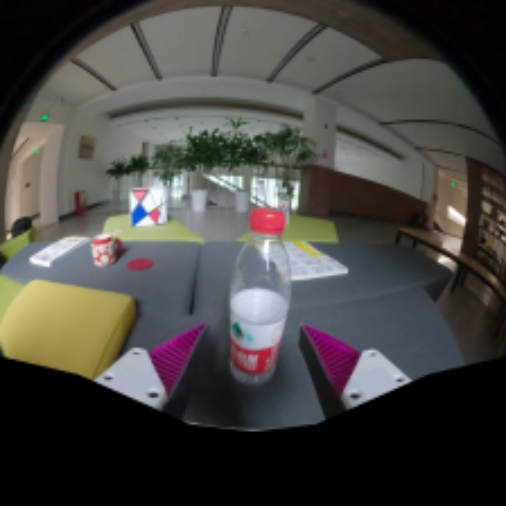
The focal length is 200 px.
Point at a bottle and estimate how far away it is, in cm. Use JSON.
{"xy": [260, 288], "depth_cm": 17.8}
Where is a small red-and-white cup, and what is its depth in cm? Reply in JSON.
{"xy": [107, 249], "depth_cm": 50.5}
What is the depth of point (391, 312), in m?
0.39
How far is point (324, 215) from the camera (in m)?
4.58
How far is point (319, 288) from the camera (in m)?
0.51
